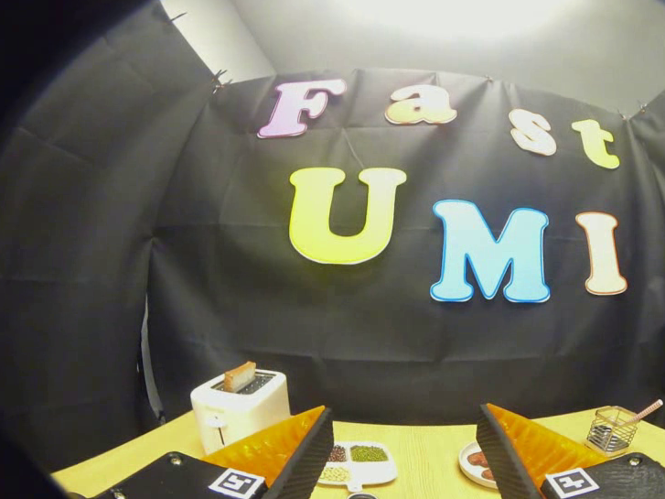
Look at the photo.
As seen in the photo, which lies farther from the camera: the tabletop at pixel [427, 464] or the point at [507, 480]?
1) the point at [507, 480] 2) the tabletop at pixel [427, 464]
2
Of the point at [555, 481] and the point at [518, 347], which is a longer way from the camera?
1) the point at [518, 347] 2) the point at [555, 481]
1
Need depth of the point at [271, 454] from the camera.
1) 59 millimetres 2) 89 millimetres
2
